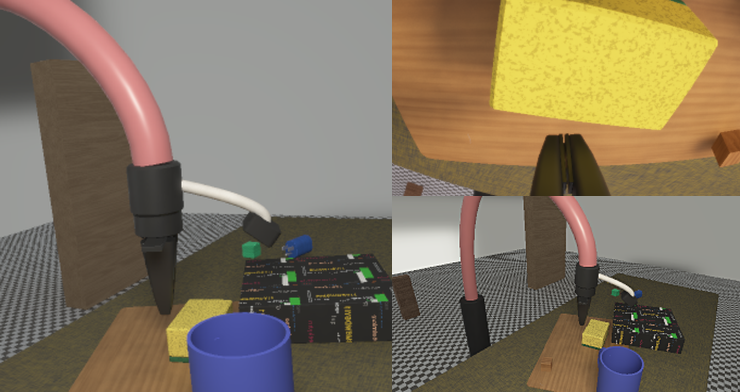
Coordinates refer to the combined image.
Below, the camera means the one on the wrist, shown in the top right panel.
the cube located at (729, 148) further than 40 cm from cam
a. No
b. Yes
a
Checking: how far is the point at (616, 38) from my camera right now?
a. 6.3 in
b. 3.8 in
b
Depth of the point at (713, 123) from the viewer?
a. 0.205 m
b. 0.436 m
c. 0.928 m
a
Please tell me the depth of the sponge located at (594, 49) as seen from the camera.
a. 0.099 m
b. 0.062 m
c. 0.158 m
a
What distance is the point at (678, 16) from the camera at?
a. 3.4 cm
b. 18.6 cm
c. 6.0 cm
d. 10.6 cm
d
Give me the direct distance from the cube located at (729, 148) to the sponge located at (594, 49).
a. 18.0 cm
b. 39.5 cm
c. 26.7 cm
a
